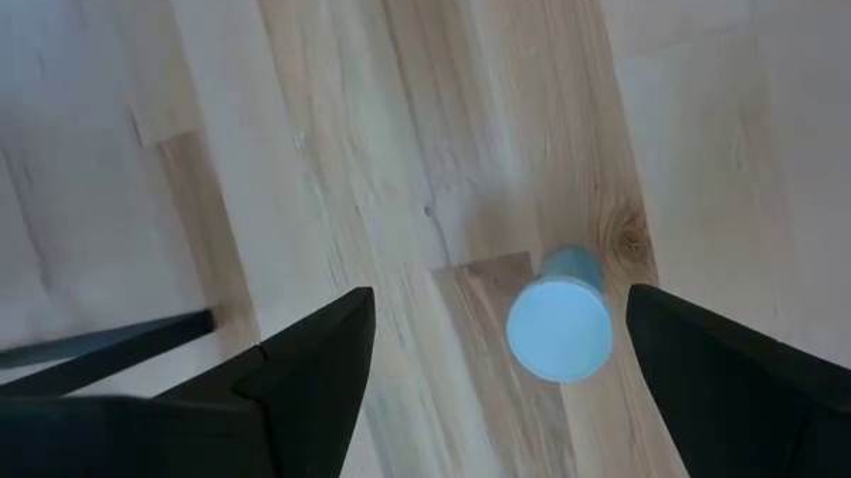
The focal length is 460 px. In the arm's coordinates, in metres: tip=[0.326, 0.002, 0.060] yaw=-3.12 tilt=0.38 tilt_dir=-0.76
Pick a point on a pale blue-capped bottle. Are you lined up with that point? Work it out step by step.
Pale blue-capped bottle: at (559, 328)
Spot straight below the gripper: (506, 301)
Offset right in the picture ≈ 0.013 m
Offset up in the picture ≈ -0.006 m
Picture right, in the arm's axes = (cos(yaw), sin(yaw)) = (cos(-3.12), sin(-3.12)) = (-1.000, -0.022)
Picture up, in the arm's axes = (-sin(yaw), cos(yaw)) = (0.022, -1.000)
Move = offset right × picture right + offset up × picture up = 0.013 × (-1.000, -0.022) + (-0.006) × (0.022, -1.000) = (-0.013, 0.006) m
Target = tip + move = (0.326, 0.002) + (-0.013, 0.006) = (0.313, 0.008) m
Distance to move = √((-0.013)² + 0.006²) = 0.014 m
Lined up (within 0.02 m)? 0.014 < 0.02, so yes
